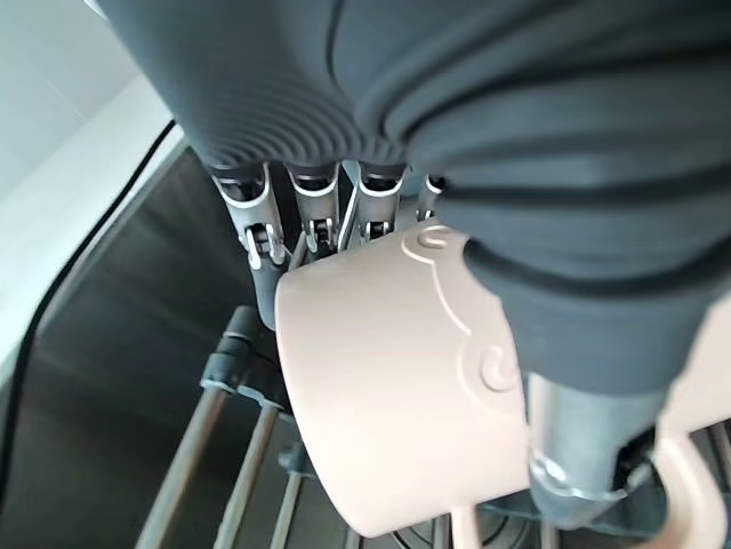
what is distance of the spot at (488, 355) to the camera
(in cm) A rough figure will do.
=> 10 cm
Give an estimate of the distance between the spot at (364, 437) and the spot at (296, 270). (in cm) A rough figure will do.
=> 6 cm
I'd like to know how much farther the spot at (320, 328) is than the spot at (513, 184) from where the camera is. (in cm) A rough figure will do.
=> 5 cm
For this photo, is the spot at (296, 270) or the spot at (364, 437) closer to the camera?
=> the spot at (364, 437)
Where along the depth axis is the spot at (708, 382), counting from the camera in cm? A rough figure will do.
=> 10 cm
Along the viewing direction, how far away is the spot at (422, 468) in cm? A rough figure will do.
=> 10 cm
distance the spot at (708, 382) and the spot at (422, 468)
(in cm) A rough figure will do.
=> 8 cm
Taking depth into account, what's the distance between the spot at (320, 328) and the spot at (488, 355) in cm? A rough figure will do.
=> 5 cm
